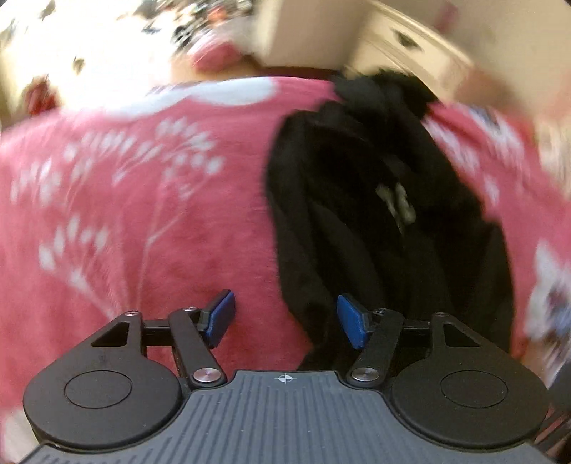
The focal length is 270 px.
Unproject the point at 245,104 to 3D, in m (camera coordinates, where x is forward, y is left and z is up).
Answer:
(0.250, 0.043, 0.135)

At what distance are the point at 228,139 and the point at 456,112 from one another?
1.476ft

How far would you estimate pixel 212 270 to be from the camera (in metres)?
0.162

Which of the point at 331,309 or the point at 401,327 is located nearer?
the point at 401,327

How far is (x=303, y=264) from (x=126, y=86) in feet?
4.642

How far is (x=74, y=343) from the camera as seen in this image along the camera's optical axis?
114 millimetres

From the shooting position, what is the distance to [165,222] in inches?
6.60

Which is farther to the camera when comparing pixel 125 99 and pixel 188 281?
pixel 125 99

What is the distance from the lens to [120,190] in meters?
0.170

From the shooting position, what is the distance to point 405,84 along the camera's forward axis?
0.242 m

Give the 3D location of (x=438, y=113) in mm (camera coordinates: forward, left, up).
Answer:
(366, -258, 206)

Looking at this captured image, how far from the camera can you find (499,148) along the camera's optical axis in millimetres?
379

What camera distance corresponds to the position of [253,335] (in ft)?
0.495

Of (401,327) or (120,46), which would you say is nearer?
(401,327)

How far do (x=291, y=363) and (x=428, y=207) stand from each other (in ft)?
0.539

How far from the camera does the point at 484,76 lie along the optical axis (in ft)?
1.897

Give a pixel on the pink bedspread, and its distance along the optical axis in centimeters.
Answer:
(125, 214), 16.2 centimeters

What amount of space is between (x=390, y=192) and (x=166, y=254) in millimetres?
172
